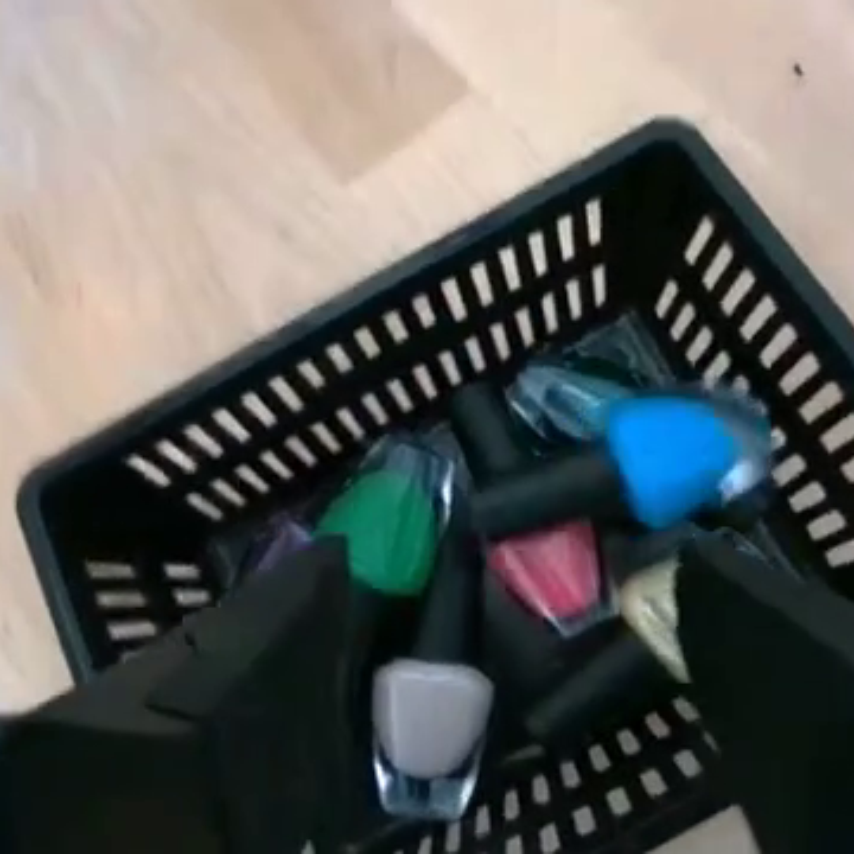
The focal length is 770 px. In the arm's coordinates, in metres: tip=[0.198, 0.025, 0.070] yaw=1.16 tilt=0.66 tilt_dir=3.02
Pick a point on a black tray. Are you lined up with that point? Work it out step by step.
Black tray: at (264, 475)
Spot straight below the gripper: (542, 589)
Offset right in the picture: about -0.062 m
Offset up in the picture: about 0.027 m
Picture right, in the arm's axes = (cos(yaw), sin(yaw)) = (cos(1.16), sin(1.16)) = (0.399, 0.917)
Picture up, in the arm's axes = (-sin(yaw), cos(yaw)) = (-0.917, 0.399)
Move = offset right * picture right + offset up * picture up = -0.062 * (0.399, 0.917) + 0.027 * (-0.917, 0.399) = (-0.049, -0.046) m
New position = tip + move = (0.198, 0.025) + (-0.049, -0.046) = (0.149, -0.021) m
Length of the move = sqrt((-0.049)^2 + (-0.046)^2) = 0.067 m
Lined up (within 0.02 m)? 0.067 >= 0.02, so no
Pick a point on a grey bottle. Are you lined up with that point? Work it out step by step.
Grey bottle: at (430, 710)
Spot straight below the gripper: (542, 589)
Offset right in the picture: about -0.024 m
Offset up in the picture: about -0.025 m
Picture right, in the arm's axes = (cos(yaw), sin(yaw)) = (cos(1.16), sin(1.16)) = (0.399, 0.917)
Picture up, in the arm's axes = (-sin(yaw), cos(yaw)) = (-0.917, 0.399)
Move = offset right * picture right + offset up * picture up = -0.024 * (0.399, 0.917) + (-0.025) * (-0.917, 0.399) = (0.013, -0.032) m
New position = tip + move = (0.198, 0.025) + (0.013, -0.032) = (0.211, -0.007) m
Length of the move = sqrt(0.013^2 + (-0.032)^2) = 0.035 m
Lined up (within 0.02 m)? 0.035 >= 0.02, so no
